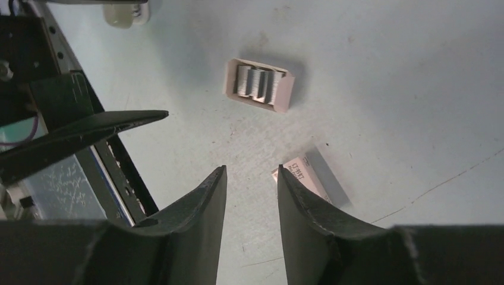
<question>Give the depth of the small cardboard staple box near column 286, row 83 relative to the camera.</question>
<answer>19 cm</answer>
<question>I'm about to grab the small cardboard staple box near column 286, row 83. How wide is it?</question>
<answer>4 cm</answer>
